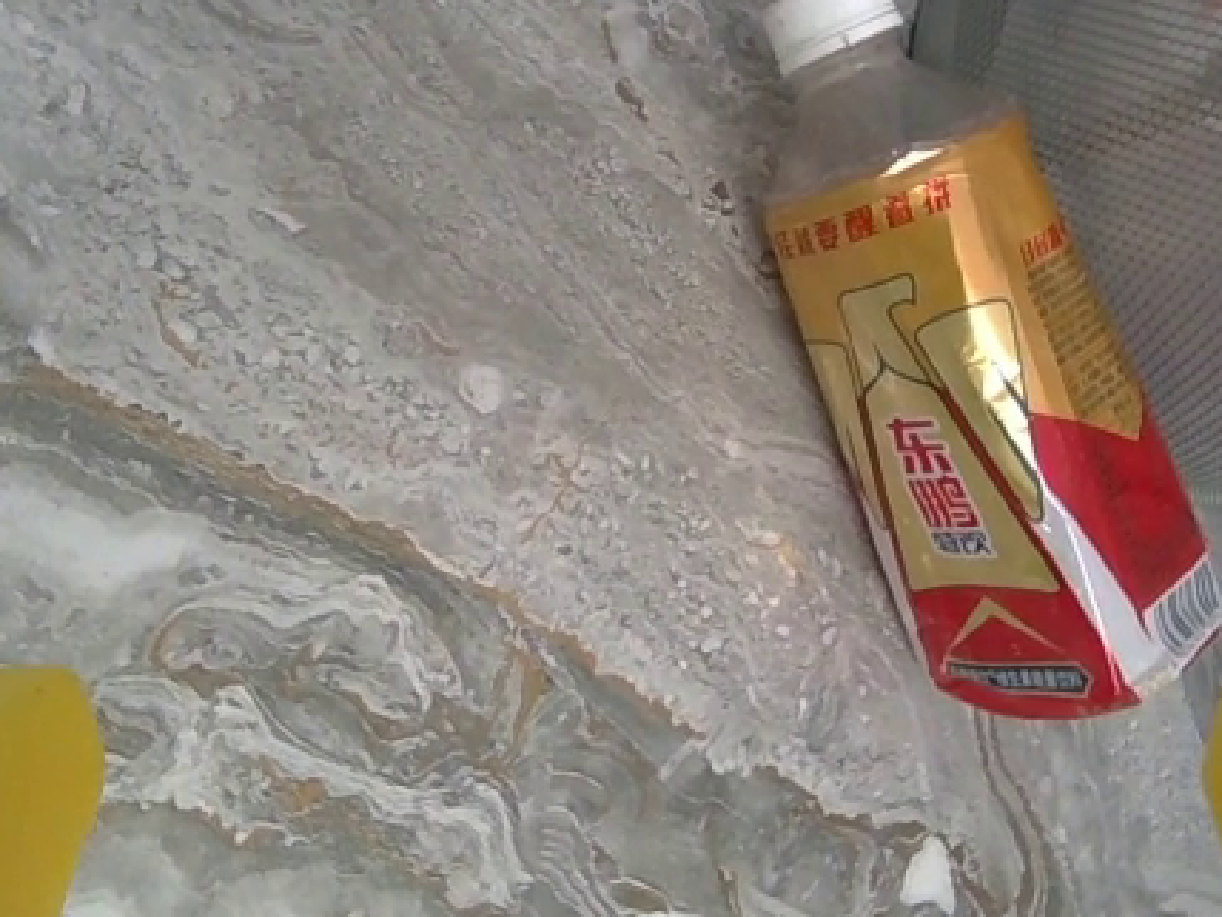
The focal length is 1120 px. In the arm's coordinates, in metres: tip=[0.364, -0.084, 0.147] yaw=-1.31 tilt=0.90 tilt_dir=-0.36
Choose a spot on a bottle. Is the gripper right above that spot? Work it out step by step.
Bottle: at (998, 437)
Going straight down, the gripper lands at: (209, 653)
Gap right in the image ~ 0.152 m
Gap up in the image ~ 0.044 m
Image right, in the arm's axes = (cos(yaw), sin(yaw)) = (cos(-1.31), sin(-1.31)) = (0.258, -0.966)
Image up, in the arm's axes = (-sin(yaw), cos(yaw)) = (0.966, 0.258)
Move = gap right * image right + gap up * image up = 0.152 * (0.258, -0.966) + 0.044 * (0.966, 0.258) = (0.082, -0.135) m
Goal = tip + move = (0.364, -0.084) + (0.082, -0.135) = (0.446, -0.219) m
Distance to move = sqrt(0.082**2 + (-0.135)**2) = 0.158 m
Lined up (within 0.02 m)? 0.158 >= 0.02, so no
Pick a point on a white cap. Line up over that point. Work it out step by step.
White cap: at (844, 9)
Going straight down, the gripper lands at: (209, 653)
Gap right in the image ~ 0.114 m
Gap up in the image ~ 0.139 m
Image right, in the arm's axes = (cos(yaw), sin(yaw)) = (cos(-1.31), sin(-1.31)) = (0.258, -0.966)
Image up, in the arm's axes = (-sin(yaw), cos(yaw)) = (0.966, 0.258)
Move = gap right * image right + gap up * image up = 0.114 * (0.258, -0.966) + 0.139 * (0.966, 0.258) = (0.164, -0.074) m
Goal = tip + move = (0.364, -0.084) + (0.164, -0.074) = (0.528, -0.158) m
Distance to move = sqrt(0.164**2 + (-0.074)**2) = 0.180 m
Lined up before moving (within 0.02 m)? 0.180 >= 0.02, so no
